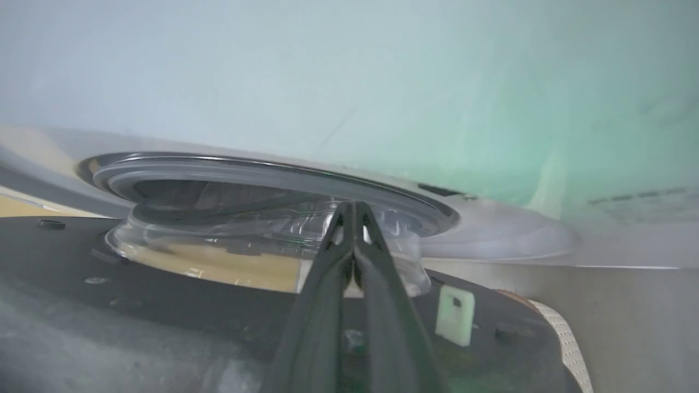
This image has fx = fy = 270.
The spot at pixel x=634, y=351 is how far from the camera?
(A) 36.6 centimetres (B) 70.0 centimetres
(A)
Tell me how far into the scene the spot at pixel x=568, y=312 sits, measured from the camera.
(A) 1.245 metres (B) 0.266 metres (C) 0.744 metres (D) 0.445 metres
(D)
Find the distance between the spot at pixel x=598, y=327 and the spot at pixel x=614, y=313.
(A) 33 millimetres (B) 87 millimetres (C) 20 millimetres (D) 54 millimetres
(A)
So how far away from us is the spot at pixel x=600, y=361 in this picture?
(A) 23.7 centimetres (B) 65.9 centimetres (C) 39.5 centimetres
(C)
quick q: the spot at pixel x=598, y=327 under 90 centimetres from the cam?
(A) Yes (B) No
(A)
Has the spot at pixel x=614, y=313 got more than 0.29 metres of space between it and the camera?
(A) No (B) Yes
(B)
